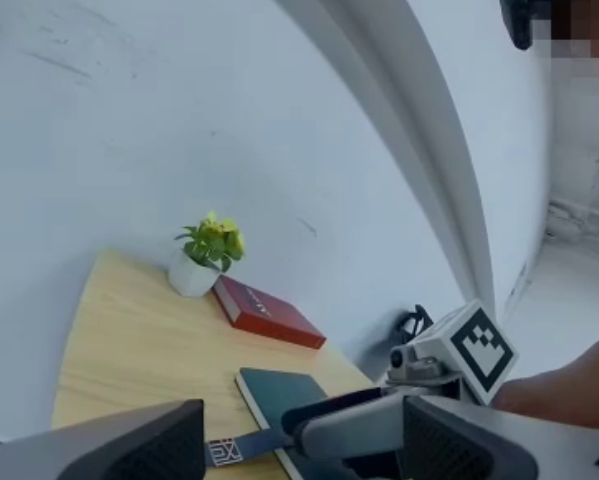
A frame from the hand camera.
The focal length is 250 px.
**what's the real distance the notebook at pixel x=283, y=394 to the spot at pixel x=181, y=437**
Just about 9.8 inches.

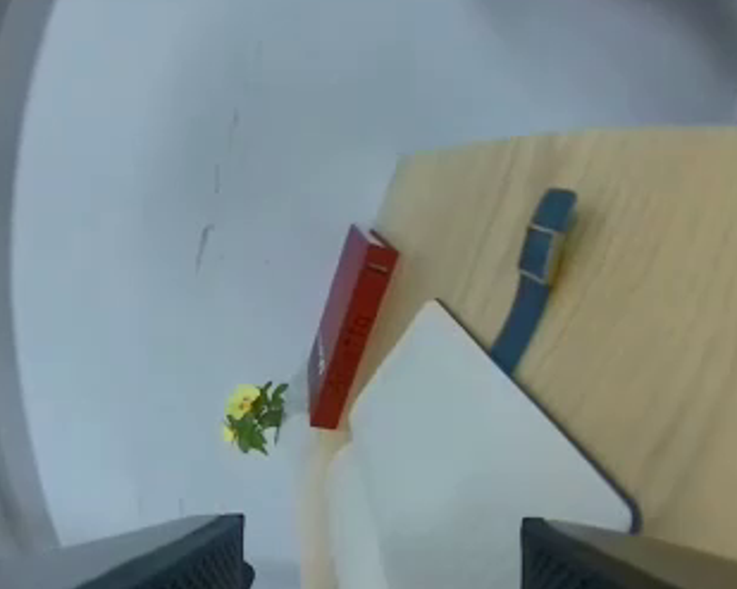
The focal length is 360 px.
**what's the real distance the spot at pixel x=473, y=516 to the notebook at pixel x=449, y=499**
Just about 0.8 inches.

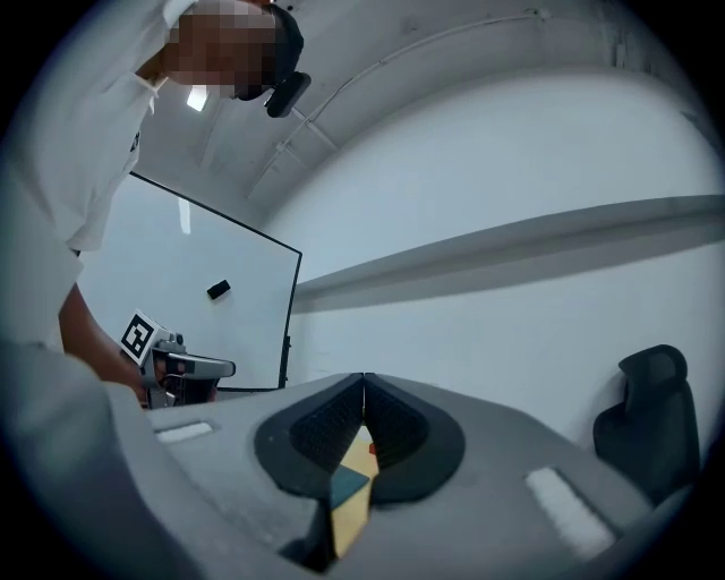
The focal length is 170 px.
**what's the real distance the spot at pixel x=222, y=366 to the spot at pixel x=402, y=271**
Just about 29.3 inches.

